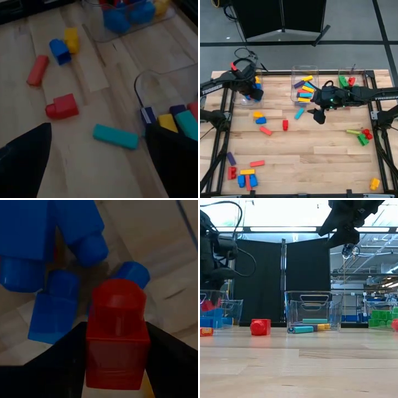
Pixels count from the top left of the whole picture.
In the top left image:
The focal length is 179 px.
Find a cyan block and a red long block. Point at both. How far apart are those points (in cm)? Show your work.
Cyan block: at (115, 136), depth ~ 30.6 cm
Red long block: at (38, 70), depth ~ 39.4 cm
Gap across the image ~ 20.0 cm
Depth gap = 39.4 - 30.6 = 8.8 cm
Distance = sqrt(gap across the image**2 + depth gap**2) = sqrt(20.0**2 + 8.8**2) = 21.9 cm
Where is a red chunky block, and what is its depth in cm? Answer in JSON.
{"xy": [63, 106], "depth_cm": 32.6}
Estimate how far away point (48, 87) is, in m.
0.388
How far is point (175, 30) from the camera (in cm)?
42.4
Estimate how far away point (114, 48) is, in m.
0.420
